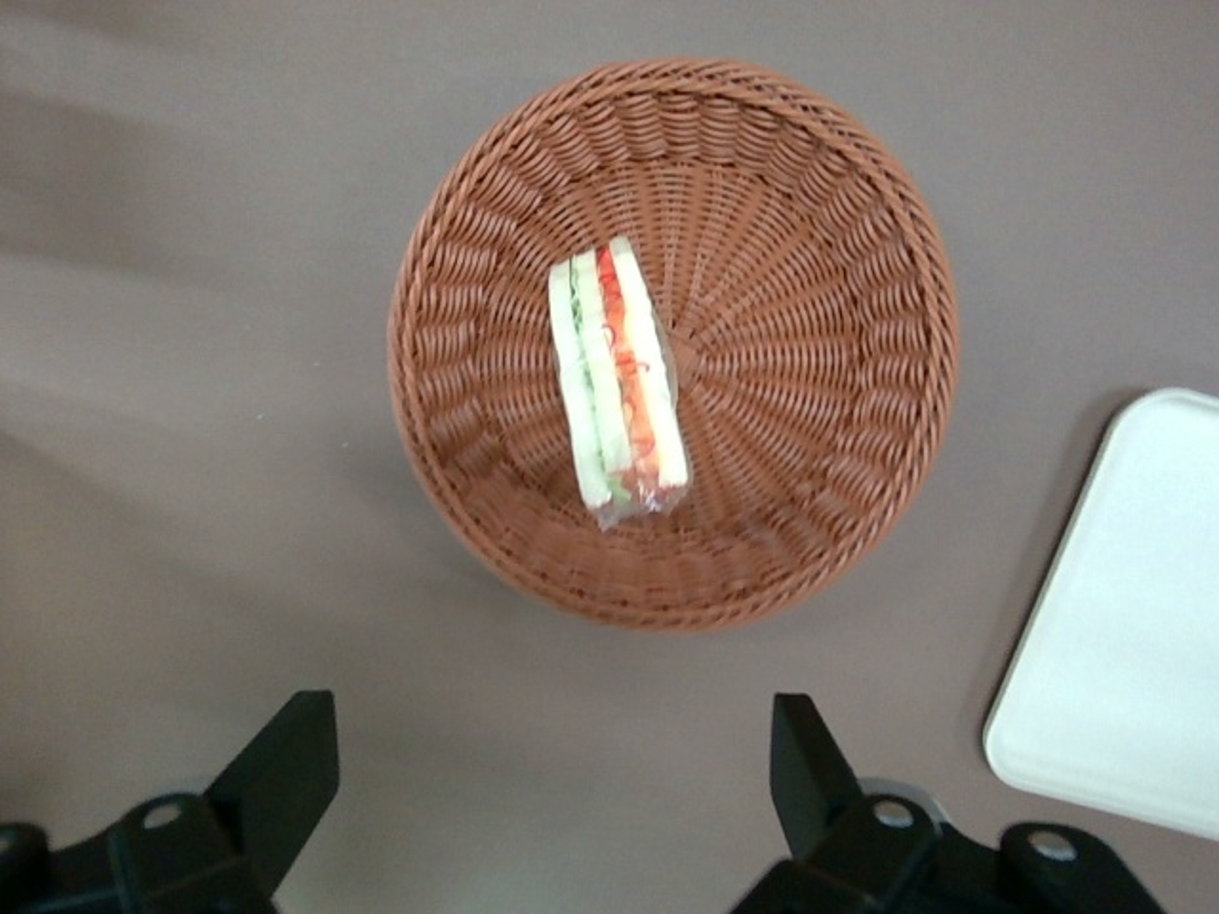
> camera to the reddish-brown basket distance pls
Approximately 40.6 cm.
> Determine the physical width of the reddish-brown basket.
Maybe 28.9 cm.
